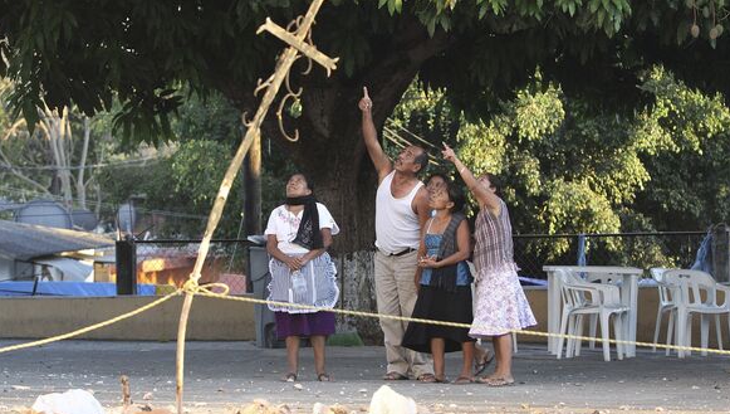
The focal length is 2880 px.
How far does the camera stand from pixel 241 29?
74.6ft

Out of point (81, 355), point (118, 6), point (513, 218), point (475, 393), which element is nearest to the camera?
point (475, 393)

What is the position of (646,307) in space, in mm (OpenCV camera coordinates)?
(3049, 1089, 31254)

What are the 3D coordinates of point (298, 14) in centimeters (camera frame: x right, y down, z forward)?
(-51, -148, 2224)

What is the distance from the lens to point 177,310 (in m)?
32.7

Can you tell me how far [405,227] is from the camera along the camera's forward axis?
22.1 meters

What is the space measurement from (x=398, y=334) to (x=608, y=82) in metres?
8.06

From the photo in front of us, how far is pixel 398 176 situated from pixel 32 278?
45.4 meters

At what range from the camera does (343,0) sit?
68.4 feet

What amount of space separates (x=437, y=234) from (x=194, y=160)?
113ft

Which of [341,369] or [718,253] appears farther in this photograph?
[718,253]

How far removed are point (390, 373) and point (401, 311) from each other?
1.61ft

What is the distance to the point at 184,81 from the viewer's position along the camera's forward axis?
2500 centimetres

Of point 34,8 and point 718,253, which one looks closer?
point 34,8

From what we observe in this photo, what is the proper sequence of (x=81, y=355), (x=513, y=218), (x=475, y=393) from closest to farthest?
(x=475, y=393)
(x=81, y=355)
(x=513, y=218)

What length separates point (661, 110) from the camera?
45634 millimetres

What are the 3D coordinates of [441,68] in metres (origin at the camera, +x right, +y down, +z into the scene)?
(0.77, -1.39, 29.08)

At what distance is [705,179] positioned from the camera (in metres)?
55.7

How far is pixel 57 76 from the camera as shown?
2515 cm

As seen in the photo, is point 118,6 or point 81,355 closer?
point 118,6

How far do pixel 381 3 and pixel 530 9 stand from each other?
1.47 m

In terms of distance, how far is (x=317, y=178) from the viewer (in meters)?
27.7

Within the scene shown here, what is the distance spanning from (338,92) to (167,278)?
48387 mm
